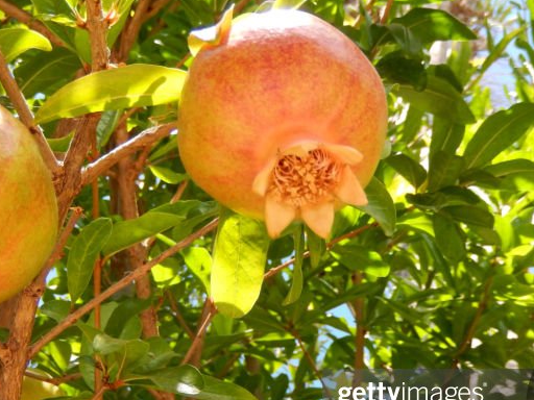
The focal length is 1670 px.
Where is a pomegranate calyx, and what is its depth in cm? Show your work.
Pixel: (308, 185)
Edge pixels: (265, 205), (361, 159)
Span in the image = √((361 - 265)² + (205 - 159)²) = 106 px
Real span ≈ 3.6 cm
Distance = focal length · real span / span in the image = 1670 · 3.6 / 106 = 56.7 cm
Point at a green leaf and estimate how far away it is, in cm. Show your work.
Pixel: (115, 92)
Edge pixels: (40, 107), (184, 77)
Span in the image = √((184 - 40)² + (107 - 77)²) = 147 px
Real span ≈ 5.1 cm
Distance = focal length · real span / span in the image = 1670 · 5.1 / 147 = 57.9 cm
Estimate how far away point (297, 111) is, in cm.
53.1
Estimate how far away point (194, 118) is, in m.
0.546
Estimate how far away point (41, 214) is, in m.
0.534
